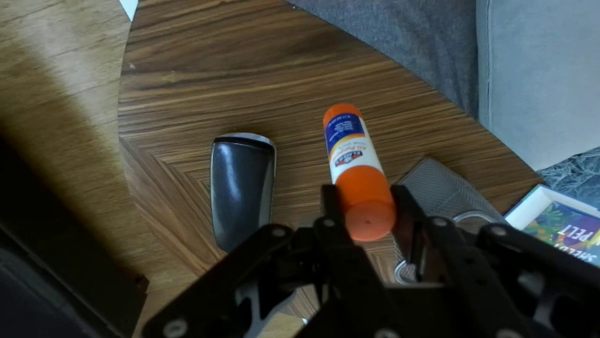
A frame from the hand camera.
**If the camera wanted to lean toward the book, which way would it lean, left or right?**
right

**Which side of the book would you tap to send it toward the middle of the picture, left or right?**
right

